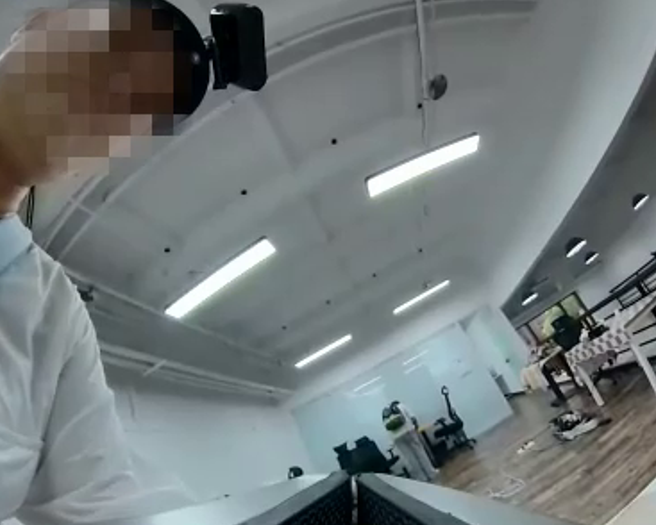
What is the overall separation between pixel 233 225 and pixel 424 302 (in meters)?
4.16

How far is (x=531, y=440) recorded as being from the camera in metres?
2.15

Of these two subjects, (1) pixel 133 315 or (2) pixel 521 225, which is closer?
(1) pixel 133 315

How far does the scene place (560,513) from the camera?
778 millimetres

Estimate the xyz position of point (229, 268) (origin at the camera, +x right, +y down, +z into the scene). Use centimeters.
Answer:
(-82.9, 3.2, 226.4)

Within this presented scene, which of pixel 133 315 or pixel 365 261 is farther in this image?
pixel 365 261

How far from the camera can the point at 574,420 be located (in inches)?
66.71

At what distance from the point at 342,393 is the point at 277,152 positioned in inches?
176.08

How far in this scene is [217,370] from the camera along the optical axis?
12.251 ft

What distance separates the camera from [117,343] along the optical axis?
7.904ft

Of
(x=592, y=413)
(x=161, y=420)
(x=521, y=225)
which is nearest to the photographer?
(x=592, y=413)

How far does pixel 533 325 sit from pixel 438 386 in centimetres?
239.1

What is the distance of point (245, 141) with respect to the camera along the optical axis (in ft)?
7.68

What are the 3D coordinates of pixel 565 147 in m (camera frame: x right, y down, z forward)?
(2.511, -1.447, 2.367)

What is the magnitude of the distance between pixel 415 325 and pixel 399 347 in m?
0.57

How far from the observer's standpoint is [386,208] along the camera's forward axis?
3712 mm

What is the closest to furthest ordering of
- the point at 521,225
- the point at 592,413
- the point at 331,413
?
the point at 592,413, the point at 521,225, the point at 331,413

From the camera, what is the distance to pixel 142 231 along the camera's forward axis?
2433 millimetres

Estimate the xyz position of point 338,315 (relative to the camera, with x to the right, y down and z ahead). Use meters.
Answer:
(0.217, 1.088, 5.552)

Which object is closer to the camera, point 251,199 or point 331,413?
point 251,199

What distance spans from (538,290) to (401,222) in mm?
3641

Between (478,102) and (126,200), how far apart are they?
3689 millimetres

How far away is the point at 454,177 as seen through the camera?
370.4 centimetres
